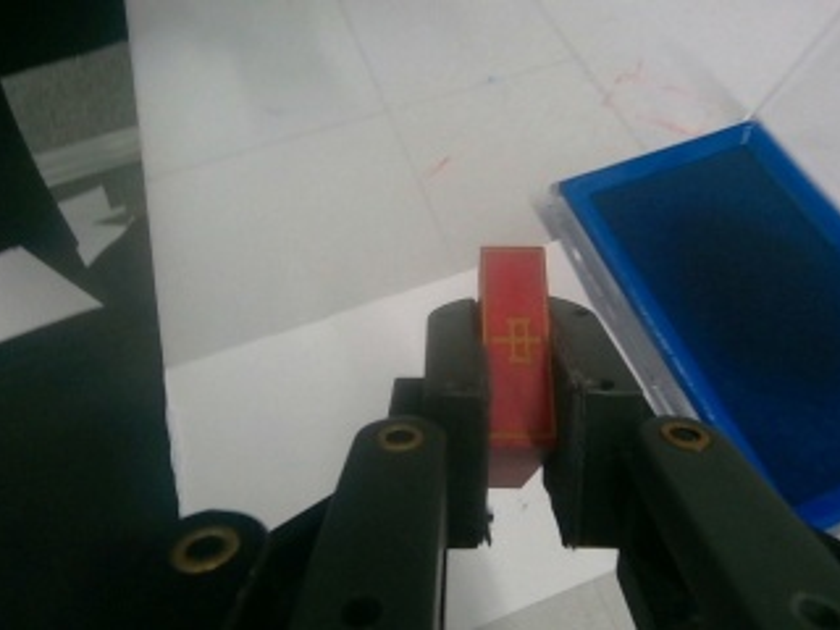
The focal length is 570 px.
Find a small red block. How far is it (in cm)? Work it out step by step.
Location: (518, 345)
Opposite edges: (511, 248), (524, 484)
Span in pixels = √((524 - 511)² + (484 - 248)²) = 236 px
Actual span ≈ 4.1 cm
Distance from the camera = focal length · actual span / span in pixels = 570 · 4.1 / 236 = 9.9 cm
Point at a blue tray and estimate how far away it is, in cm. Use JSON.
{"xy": [794, 326], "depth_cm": 17.5}
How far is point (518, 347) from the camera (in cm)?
9.1
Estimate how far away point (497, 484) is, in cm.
10.2
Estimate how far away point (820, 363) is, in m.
0.17
